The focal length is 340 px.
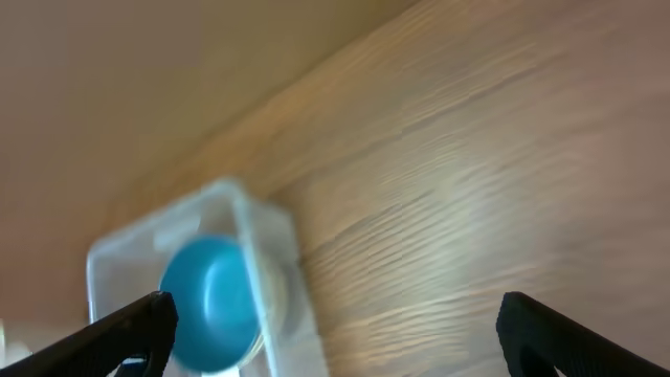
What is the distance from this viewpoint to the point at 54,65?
1.277ft

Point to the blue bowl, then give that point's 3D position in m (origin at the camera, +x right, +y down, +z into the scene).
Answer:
[209,304], at (-0.177, 0.170, 0.490)

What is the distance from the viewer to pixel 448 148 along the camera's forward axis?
0.424 meters

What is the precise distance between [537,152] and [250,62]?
38.9 centimetres

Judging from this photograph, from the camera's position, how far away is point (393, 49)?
48.1 centimetres

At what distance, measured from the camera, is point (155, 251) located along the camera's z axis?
517mm

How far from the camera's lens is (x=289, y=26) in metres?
0.451

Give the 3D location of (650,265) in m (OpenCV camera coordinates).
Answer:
(0.305, 0.075, 0.322)

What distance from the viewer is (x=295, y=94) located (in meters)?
0.541

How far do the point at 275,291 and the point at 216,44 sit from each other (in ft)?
1.058

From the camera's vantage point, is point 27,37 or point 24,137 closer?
point 27,37

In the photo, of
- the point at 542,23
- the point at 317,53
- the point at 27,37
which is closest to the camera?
the point at 27,37

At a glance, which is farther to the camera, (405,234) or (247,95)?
(247,95)

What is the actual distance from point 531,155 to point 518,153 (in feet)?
0.043

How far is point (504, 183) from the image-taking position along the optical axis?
389mm

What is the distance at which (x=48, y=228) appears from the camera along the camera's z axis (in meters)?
0.719

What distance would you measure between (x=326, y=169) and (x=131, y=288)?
34.0cm

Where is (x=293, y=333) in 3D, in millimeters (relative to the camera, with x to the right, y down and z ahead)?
(-53, 203, 471)
